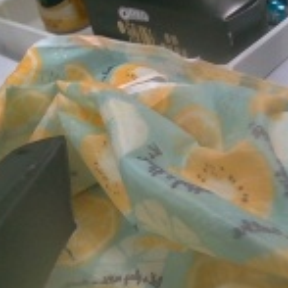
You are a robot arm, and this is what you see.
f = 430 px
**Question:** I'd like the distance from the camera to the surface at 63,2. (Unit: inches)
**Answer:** Around 17.1 inches.

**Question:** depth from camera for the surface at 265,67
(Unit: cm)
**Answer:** Around 31.4 centimetres.

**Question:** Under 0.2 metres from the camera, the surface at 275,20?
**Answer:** no

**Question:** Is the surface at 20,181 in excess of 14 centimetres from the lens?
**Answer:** no

